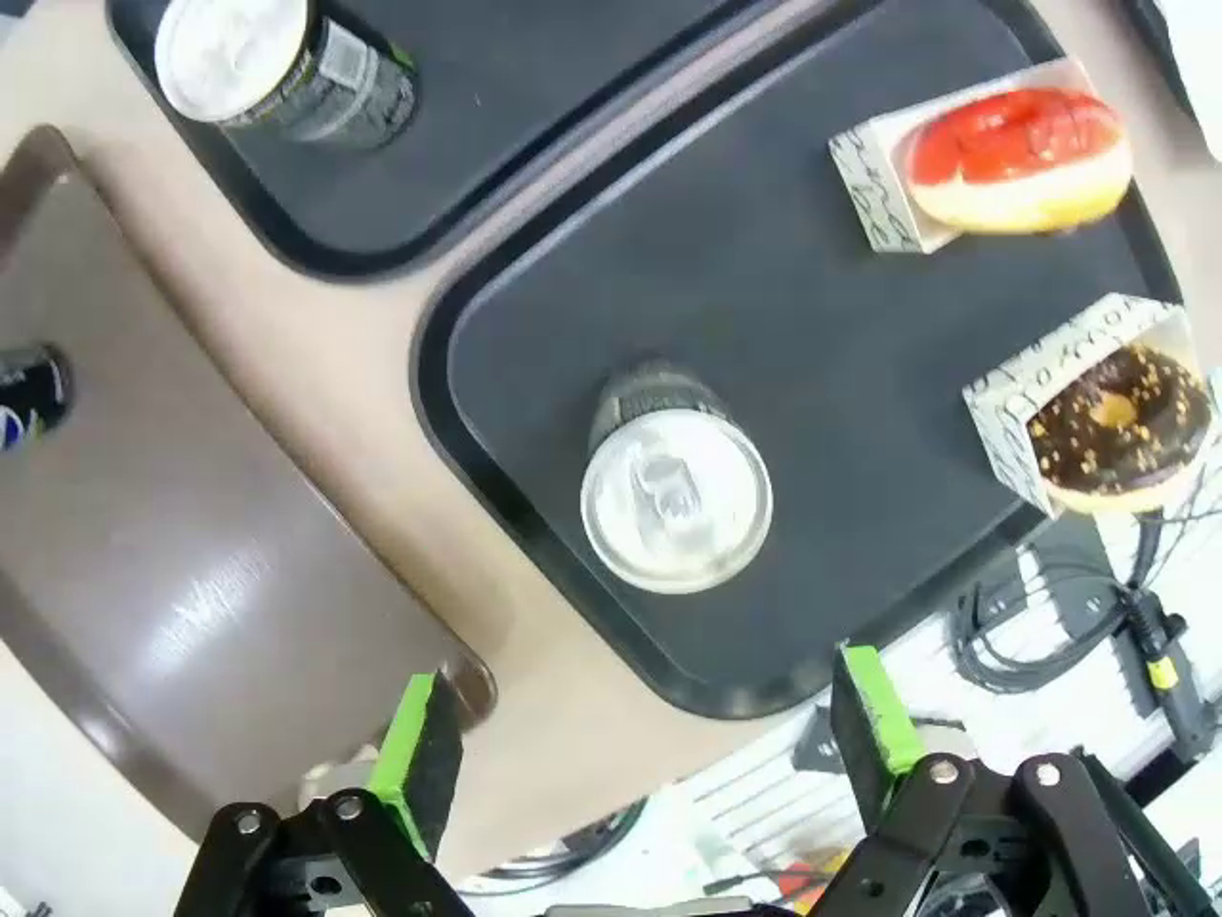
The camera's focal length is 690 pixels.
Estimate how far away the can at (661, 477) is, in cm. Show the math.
True size: about 5.0 cm
Endpoints: (587, 465), (772, 495)
Size in the image = sqrt((772 - 587)^2 + (495 - 465)^2) = 187 px
Depth = focal length * true size / size in the image = 690 * 5.0 / 187 = 18.4 cm
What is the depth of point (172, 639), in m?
0.335
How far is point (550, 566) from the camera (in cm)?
31.3
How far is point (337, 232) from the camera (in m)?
0.271
